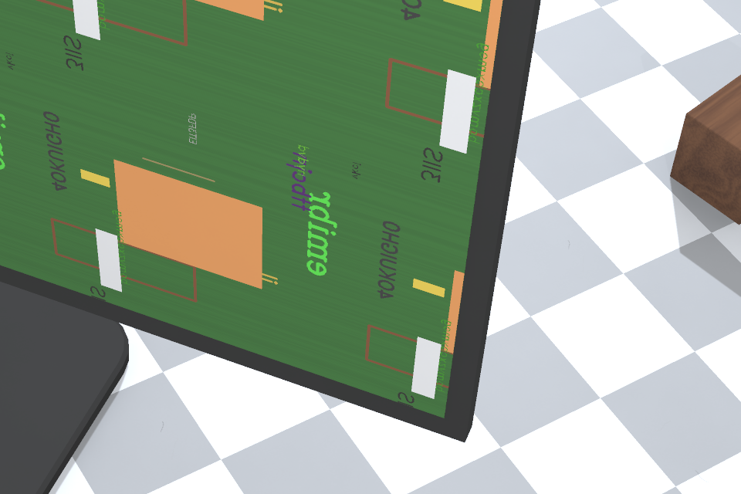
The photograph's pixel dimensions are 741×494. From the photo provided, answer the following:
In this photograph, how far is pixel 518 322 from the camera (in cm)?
84.3

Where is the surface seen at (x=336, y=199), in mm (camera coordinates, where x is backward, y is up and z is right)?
(-567, 16, -11)

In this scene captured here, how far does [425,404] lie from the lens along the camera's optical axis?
0.627 metres

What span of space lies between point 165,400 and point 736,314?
11.21 inches

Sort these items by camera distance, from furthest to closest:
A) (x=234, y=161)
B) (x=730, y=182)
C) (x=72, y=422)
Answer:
(x=730, y=182) → (x=72, y=422) → (x=234, y=161)

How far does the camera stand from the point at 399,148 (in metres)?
0.539

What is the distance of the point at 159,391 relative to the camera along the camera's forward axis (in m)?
0.804

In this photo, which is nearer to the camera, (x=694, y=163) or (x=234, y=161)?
(x=234, y=161)

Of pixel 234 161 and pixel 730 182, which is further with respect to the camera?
pixel 730 182

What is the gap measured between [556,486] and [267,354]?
19.7 centimetres

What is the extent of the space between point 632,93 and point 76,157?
1.436 ft

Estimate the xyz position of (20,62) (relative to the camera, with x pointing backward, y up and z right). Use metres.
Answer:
(-0.578, 0.062, -0.118)

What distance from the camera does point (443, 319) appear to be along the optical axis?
589mm

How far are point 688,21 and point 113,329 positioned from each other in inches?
15.68

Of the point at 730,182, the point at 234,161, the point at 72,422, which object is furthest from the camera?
the point at 730,182

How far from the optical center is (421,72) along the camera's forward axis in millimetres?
513

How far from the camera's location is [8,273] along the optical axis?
669mm

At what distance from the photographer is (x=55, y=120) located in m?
0.592

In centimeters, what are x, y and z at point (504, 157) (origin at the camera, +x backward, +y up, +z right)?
(-52.5, 2.7, 4.1)

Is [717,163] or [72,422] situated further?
[717,163]

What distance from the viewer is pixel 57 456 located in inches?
30.09

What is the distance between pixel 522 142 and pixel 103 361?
265 millimetres

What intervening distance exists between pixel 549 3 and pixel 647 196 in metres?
0.159
